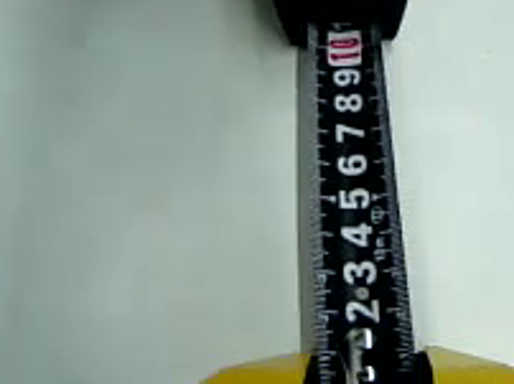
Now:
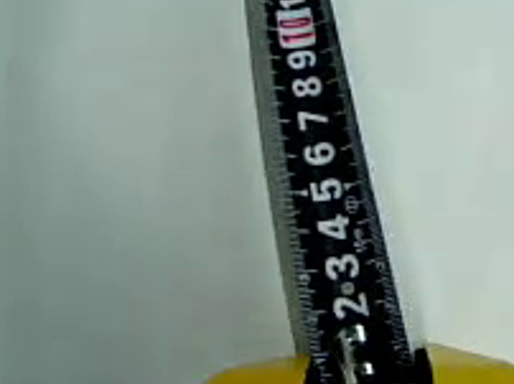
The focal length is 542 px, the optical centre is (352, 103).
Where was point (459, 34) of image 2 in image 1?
out of view
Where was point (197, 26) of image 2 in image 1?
out of view
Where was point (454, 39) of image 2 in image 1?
out of view
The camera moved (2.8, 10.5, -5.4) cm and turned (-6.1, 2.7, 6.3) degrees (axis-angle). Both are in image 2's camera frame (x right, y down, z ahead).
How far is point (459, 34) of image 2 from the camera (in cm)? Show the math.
In image 1: out of view, so can't triangulate
Depth ≈ 16.9 cm
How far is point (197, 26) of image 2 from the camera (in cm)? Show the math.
In image 1: out of view, so can't triangulate
Depth ≈ 17.3 cm
